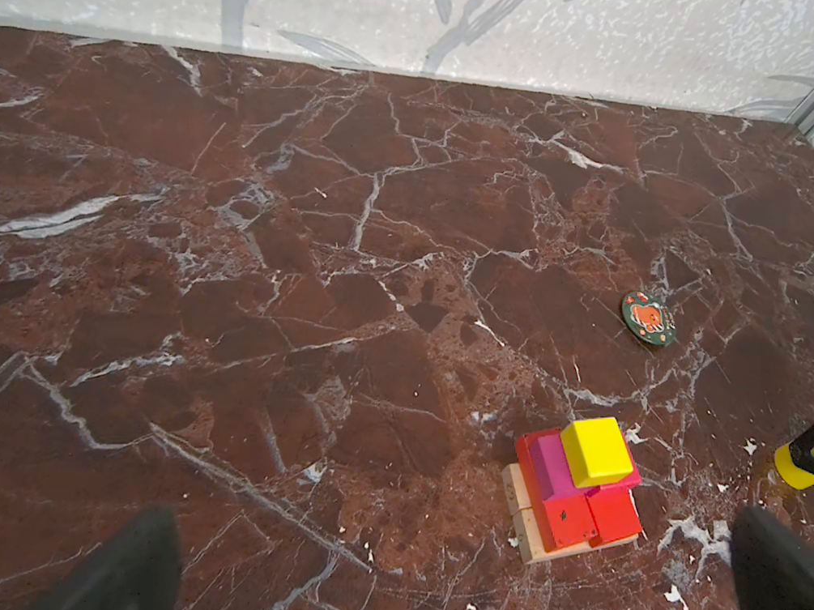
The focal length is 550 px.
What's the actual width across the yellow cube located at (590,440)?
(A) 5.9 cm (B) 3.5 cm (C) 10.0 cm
(B) 3.5 cm
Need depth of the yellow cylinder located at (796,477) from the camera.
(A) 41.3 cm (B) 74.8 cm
(A) 41.3 cm
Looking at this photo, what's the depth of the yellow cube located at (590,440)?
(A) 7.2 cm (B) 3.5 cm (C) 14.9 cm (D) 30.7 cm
(D) 30.7 cm
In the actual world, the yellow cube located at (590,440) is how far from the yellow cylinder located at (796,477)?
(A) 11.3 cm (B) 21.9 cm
(B) 21.9 cm
